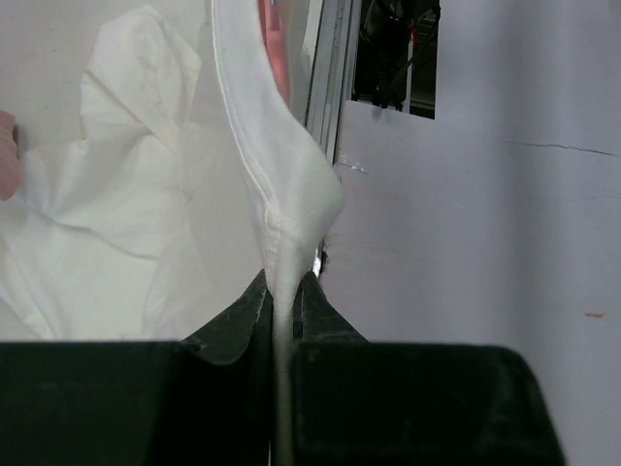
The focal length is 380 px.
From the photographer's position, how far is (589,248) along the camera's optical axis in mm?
485

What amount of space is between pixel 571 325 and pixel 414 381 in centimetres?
53.6

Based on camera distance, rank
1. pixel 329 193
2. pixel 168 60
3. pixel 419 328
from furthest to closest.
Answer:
1. pixel 168 60
2. pixel 419 328
3. pixel 329 193

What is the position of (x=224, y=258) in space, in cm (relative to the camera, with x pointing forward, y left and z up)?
(41.5, 8.6, -2.4)

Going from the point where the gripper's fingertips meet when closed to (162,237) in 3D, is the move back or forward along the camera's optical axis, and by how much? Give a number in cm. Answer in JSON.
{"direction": "forward", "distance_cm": 26.8}

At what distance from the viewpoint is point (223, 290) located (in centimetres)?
41.1

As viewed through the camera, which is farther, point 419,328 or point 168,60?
point 168,60

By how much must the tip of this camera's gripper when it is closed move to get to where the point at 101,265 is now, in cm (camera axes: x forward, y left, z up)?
(25.3, 20.9, -1.4)

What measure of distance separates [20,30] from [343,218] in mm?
452

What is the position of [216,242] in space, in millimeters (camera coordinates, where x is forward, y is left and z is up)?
(421, 95, -6)

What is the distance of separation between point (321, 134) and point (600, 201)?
15.16 inches

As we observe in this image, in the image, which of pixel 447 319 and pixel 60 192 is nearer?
pixel 60 192

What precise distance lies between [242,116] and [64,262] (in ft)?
1.197

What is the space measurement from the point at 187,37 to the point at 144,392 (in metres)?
0.542

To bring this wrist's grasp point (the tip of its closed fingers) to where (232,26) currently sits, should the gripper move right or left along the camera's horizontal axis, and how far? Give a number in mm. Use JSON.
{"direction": "left", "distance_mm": 19}

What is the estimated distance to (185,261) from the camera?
1.359 ft

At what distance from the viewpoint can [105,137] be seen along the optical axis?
15.31 inches

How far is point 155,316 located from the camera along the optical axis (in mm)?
396

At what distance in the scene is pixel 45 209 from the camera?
0.383m

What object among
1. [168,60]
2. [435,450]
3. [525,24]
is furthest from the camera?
[525,24]

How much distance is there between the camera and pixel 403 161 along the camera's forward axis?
47.8 cm

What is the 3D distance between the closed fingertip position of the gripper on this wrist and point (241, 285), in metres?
0.268

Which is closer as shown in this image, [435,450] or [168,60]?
[435,450]

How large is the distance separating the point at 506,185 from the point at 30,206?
0.556 metres

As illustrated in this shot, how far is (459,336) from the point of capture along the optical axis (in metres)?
0.432

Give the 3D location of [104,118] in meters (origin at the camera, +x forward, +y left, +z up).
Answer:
(0.419, 0.221, 0.131)

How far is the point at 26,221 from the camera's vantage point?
1.320 ft
